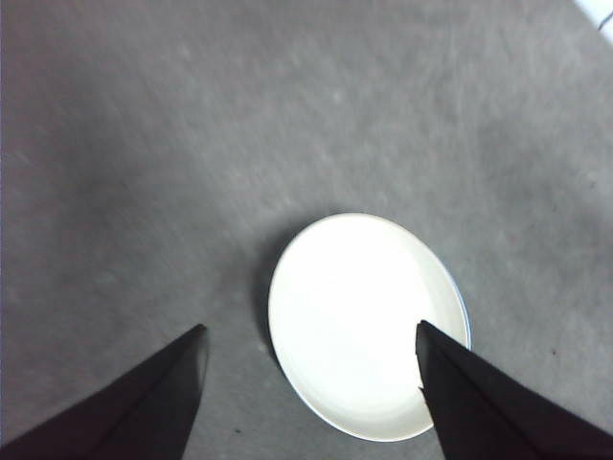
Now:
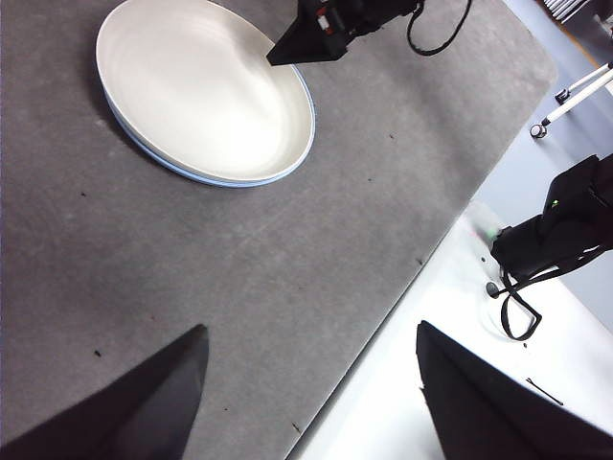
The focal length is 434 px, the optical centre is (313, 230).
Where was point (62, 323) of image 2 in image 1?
out of view
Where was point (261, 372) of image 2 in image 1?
out of view
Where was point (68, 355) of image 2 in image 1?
out of view
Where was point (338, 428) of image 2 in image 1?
out of view
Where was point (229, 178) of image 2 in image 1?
[368, 427]
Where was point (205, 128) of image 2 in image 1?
[351, 350]
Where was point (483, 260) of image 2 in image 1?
out of view
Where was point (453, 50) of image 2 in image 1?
out of view
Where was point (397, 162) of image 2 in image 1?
[556, 386]
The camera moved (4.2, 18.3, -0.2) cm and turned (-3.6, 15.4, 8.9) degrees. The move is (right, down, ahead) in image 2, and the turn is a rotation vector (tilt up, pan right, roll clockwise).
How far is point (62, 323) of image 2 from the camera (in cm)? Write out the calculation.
Match in image 1: out of view, so can't triangulate
Depth ≈ 30.0 cm
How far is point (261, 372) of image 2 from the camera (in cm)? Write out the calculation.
Match in image 1: out of view, so can't triangulate
Depth ≈ 35.0 cm
